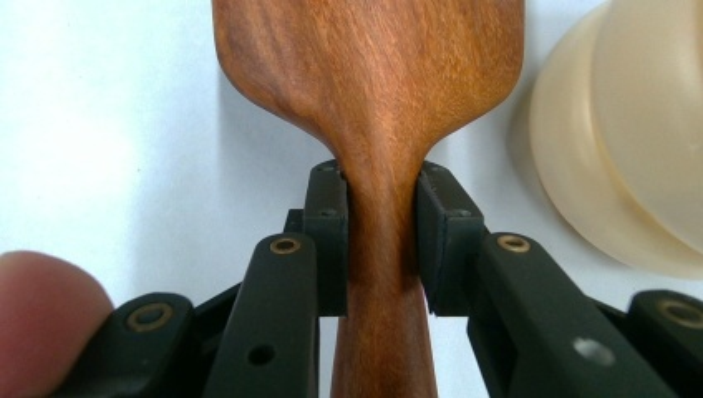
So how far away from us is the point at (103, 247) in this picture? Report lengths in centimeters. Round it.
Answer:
13 centimeters
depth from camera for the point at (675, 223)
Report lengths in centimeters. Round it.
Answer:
10 centimeters
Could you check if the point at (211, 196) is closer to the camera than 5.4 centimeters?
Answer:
no
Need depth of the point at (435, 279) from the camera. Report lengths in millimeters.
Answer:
81 millimeters
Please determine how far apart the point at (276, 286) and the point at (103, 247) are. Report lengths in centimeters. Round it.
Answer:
10 centimeters
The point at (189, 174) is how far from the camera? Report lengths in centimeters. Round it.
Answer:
13 centimeters
